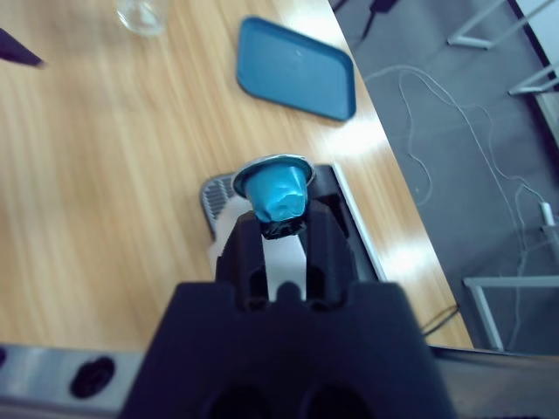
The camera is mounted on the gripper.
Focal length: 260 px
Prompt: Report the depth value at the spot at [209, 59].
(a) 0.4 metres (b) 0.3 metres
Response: a

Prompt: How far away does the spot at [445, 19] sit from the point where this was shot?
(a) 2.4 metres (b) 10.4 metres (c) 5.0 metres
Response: a

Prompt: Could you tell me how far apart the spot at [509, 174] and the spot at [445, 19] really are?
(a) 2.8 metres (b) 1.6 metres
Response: b

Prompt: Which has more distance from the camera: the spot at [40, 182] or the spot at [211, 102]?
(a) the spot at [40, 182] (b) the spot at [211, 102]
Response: b

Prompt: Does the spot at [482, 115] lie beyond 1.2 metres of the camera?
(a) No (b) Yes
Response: b

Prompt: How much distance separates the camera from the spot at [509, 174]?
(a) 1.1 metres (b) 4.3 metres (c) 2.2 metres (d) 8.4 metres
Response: c

